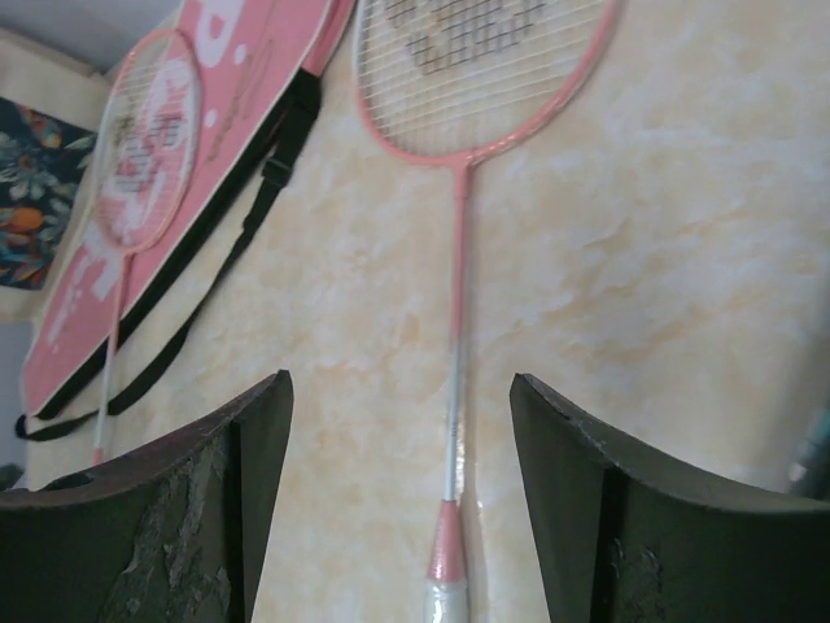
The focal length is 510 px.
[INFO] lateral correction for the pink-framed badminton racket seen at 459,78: Right
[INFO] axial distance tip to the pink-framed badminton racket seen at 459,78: 25.6 centimeters
